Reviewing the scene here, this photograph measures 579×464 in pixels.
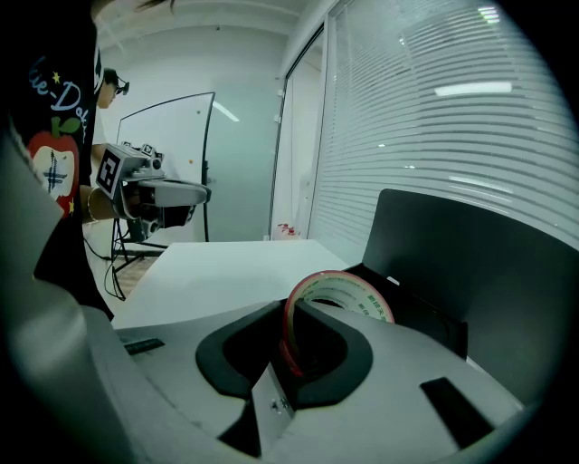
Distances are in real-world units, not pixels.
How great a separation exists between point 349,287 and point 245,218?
1405 mm

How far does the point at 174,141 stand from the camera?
0.714m

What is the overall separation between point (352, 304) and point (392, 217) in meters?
0.234

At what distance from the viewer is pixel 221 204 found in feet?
4.263

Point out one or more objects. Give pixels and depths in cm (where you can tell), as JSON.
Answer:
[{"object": "black box", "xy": [470, 264]}, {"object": "red tape roll", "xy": [336, 289], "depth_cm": 12.7}]

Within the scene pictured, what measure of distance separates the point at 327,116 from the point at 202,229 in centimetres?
131.4

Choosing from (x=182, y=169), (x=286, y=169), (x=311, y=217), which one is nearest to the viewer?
(x=311, y=217)

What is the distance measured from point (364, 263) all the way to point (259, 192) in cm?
125.2

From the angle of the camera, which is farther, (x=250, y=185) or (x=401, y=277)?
(x=250, y=185)

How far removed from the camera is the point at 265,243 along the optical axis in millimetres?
487

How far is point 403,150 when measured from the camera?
9.47 inches

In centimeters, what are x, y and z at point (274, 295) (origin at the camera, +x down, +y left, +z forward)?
(12.8, 3.0, 25.5)

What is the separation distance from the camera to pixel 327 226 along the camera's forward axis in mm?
529

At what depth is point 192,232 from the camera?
121.1 cm

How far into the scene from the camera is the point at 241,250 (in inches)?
16.23

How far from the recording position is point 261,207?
4.644 feet

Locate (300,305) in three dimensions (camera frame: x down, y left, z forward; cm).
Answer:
(5.6, -0.9, 9.6)

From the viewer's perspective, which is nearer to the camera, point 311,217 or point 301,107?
point 311,217
